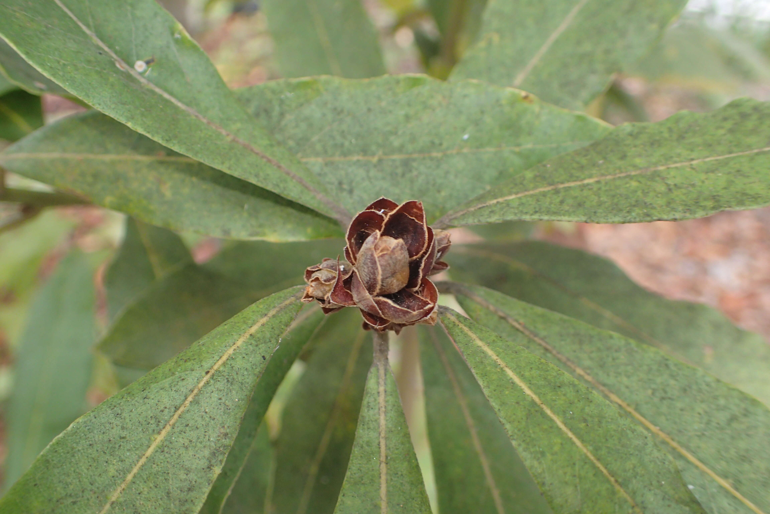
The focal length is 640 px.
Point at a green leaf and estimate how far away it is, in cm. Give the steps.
Position in the image: (398, 128)
Edges: (250, 109), (598, 137)
Size in pixels = √((598 − 250)² + (137 − 109)²) = 349 px
Real size ≈ 6.0 cm
Depth = focal length × real size / size in pixels = 640 × 6.0 / 349 = 11.0 cm
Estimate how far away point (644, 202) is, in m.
0.088
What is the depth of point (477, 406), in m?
0.130
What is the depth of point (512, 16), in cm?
13.0
